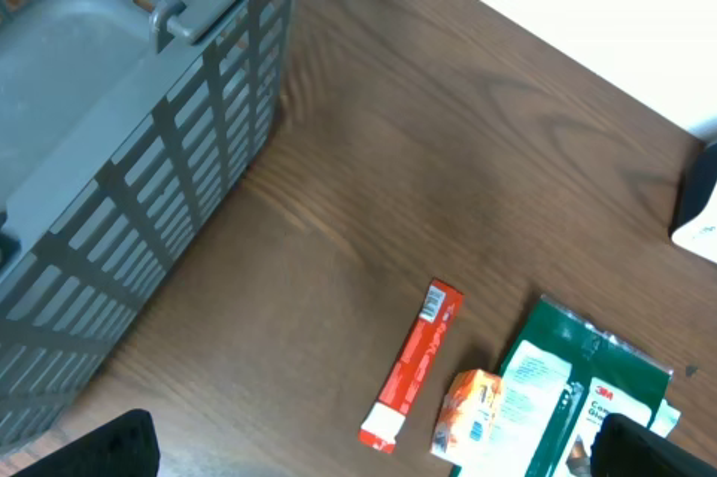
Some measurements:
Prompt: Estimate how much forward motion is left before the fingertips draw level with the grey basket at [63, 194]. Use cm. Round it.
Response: 11 cm.

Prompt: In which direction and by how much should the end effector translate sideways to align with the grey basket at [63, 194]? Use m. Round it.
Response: Left 0.12 m.

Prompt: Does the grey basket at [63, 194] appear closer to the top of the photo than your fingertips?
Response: Yes.

